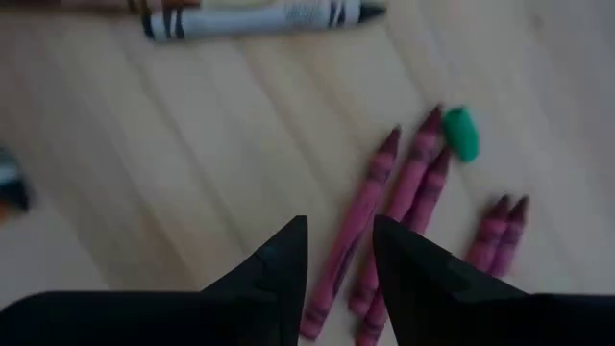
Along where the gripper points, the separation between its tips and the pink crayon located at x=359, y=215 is 2.0cm.
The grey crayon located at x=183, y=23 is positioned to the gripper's left.
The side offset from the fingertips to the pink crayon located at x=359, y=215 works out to 1.0cm right.
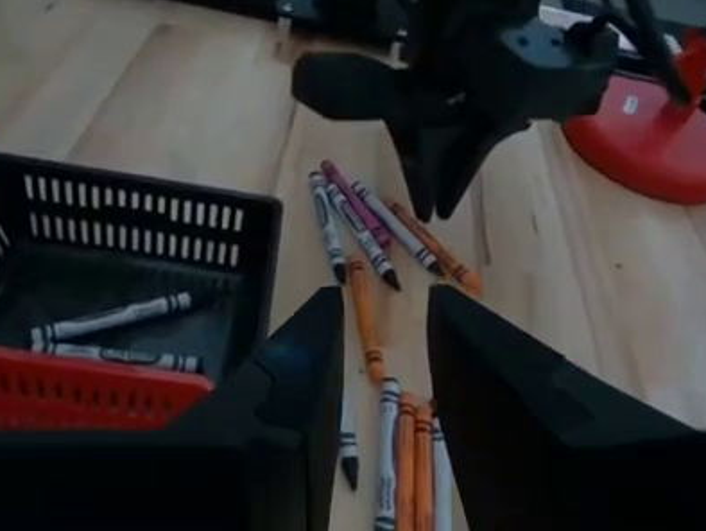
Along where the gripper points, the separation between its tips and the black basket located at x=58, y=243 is 19.8cm.
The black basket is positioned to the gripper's left.
